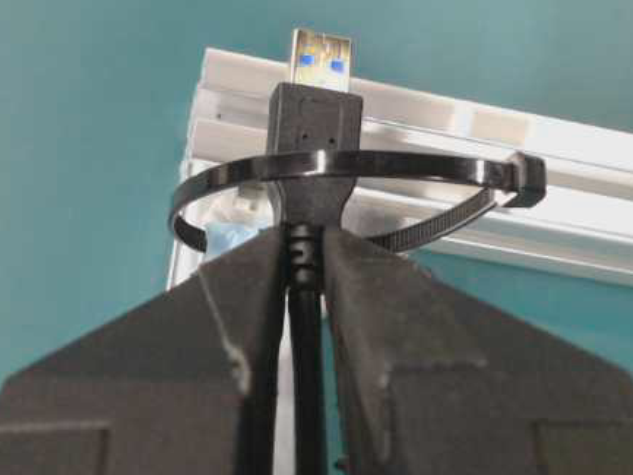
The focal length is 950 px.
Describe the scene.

Two dark gripper fingers reach in from the bottom of the view around a black USB cable, with its metal connector pointing away from them. A black zip tie forms a loose loop around the plug. Behind it are silver metal profiles on a teal surface.

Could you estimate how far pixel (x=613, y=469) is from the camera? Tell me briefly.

Roughly 0.07 metres.

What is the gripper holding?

It appears to be holding a black USB cable just below its plug.

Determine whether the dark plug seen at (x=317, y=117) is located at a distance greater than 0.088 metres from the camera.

Yes

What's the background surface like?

A plain teal surface.

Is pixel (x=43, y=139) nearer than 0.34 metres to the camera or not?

Yes

